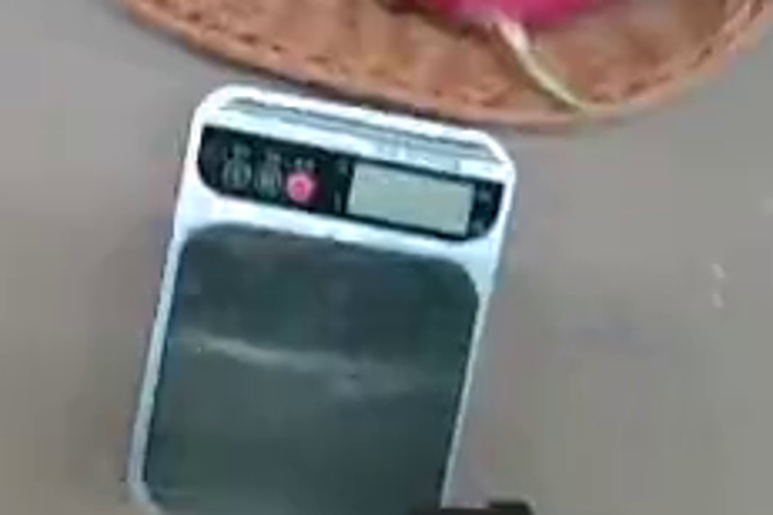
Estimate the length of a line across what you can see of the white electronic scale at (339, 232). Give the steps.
Real span ≈ 14.4 cm
Edges: (161, 291), (473, 352)
Apparent span = √((473 - 161)² + (352 - 291)²) = 318 px
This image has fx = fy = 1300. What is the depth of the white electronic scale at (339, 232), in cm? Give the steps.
Depth = focal length · real span / apparent span = 1300 · 14.4 / 318 = 58.9 cm
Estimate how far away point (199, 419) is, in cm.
59.7
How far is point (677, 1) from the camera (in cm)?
55.6
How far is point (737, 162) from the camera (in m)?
0.60
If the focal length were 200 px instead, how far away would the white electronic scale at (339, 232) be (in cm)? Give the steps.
Depth = focal length · real span / apparent span = 200 · 14.4 / 318 = 9.1 cm
